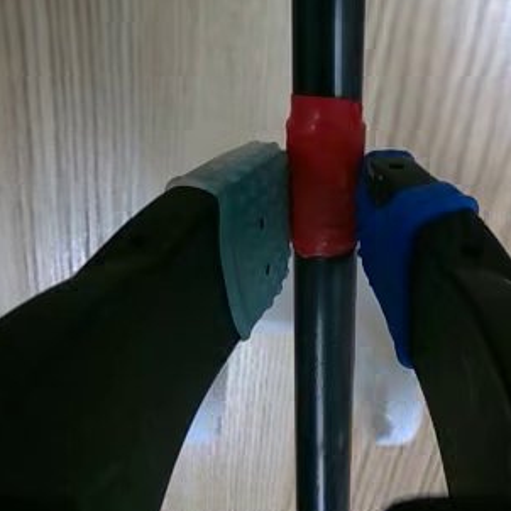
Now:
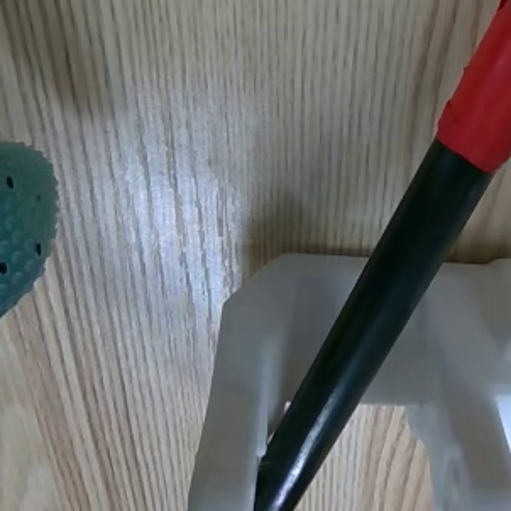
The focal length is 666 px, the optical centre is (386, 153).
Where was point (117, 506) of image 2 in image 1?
hidden
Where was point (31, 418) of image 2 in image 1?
hidden
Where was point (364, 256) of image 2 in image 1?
hidden
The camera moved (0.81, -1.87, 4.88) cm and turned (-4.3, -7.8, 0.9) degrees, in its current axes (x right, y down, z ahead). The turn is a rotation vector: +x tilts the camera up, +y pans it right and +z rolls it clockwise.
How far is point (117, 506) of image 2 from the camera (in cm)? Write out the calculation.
Match in image 1: hidden, so can't triangulate
Estimated depth ≈ 20.2 cm
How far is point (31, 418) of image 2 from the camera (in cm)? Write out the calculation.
Match in image 1: hidden, so can't triangulate
Estimated depth ≈ 17.8 cm
